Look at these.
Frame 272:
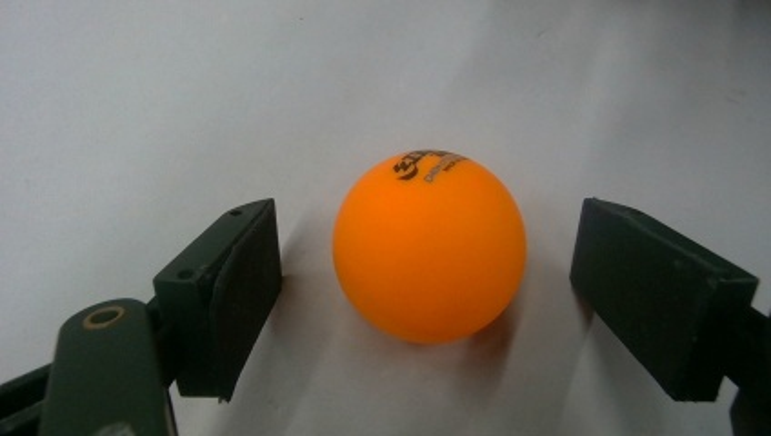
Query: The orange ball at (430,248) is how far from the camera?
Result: It's 6.6 cm away.
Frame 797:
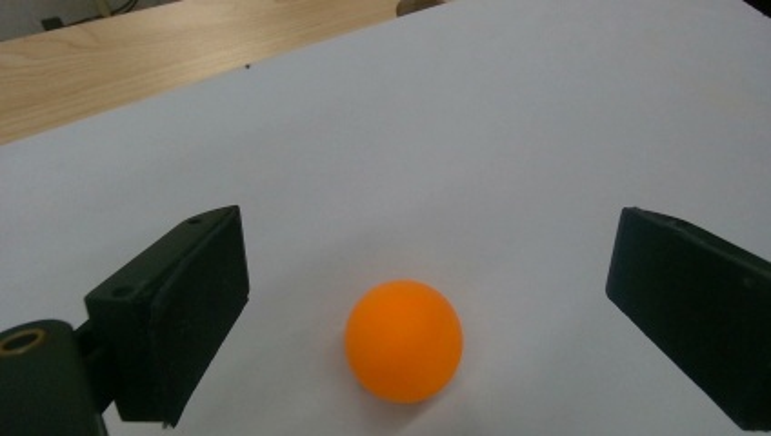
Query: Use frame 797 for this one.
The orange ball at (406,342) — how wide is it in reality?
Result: Somewhere near 3.9 cm.
